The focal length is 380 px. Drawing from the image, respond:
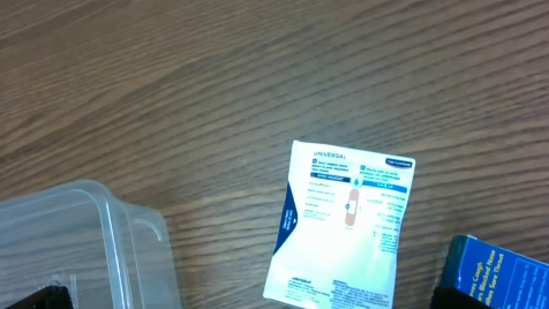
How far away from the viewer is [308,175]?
25.4cm

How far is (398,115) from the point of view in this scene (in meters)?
0.290

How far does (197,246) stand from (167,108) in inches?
4.75

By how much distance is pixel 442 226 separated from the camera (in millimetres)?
269

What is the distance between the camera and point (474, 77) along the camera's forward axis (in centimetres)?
28.7

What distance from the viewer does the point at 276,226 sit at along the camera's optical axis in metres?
0.286

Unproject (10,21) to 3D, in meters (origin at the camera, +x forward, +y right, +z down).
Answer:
(0.371, -0.274, -0.139)

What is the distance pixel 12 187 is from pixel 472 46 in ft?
1.345

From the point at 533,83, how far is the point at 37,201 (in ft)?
1.125

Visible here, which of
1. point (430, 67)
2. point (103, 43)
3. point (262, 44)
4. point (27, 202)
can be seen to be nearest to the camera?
point (27, 202)

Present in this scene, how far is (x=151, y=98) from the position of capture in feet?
1.069

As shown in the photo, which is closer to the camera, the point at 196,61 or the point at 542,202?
the point at 542,202

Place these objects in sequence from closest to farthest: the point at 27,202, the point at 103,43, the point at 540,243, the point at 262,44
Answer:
the point at 27,202, the point at 540,243, the point at 262,44, the point at 103,43

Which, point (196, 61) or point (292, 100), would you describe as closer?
point (292, 100)

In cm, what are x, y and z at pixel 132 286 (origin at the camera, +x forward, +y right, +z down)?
(20.0, -8.0, 7.4)

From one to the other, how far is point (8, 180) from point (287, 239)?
0.275 m

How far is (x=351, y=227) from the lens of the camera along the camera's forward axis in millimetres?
240

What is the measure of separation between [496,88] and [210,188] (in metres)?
0.225

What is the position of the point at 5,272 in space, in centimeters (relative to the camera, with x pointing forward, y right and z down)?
(31.3, -24.3, 10.7)

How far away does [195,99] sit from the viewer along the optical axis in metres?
0.319

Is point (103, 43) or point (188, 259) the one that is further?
point (103, 43)

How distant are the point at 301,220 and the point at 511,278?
0.129 metres

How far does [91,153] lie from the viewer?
0.324 meters
